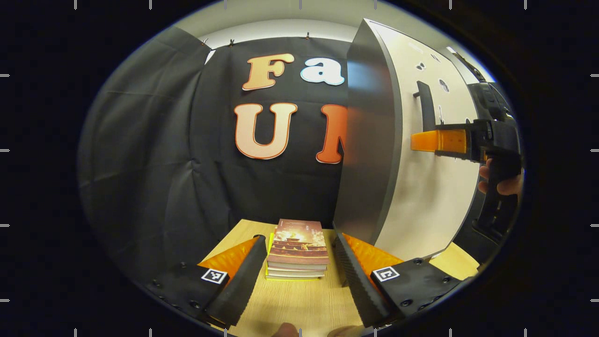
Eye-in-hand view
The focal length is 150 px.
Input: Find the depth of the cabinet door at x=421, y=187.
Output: Somewhere near 22 cm.
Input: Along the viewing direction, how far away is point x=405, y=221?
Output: 24 cm, roughly.
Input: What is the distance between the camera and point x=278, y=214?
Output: I'd estimate 77 cm.
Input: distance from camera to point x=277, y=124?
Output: 69 cm, roughly.
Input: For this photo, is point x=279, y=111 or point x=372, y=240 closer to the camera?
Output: Closer: point x=372, y=240
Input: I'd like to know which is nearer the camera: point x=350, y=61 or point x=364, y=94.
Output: Point x=364, y=94, it seems.
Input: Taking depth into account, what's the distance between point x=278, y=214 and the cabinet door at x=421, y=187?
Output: Best guess: 69 cm.
